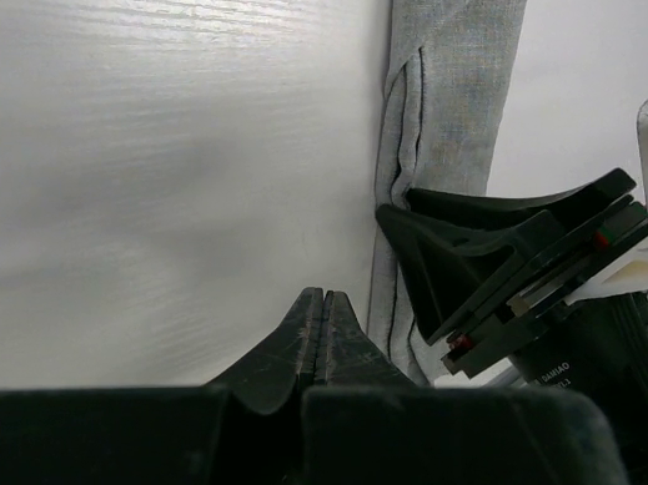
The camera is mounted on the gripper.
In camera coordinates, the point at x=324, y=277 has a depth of 26.5 centimetres.
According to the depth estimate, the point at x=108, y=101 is 17.3 centimetres from the camera.
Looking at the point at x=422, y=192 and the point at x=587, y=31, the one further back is the point at x=587, y=31.
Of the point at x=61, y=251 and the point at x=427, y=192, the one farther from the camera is the point at x=427, y=192.
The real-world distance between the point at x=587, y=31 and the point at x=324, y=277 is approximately 29.7 centimetres.
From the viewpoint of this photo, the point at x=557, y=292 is 17.2 centimetres away.
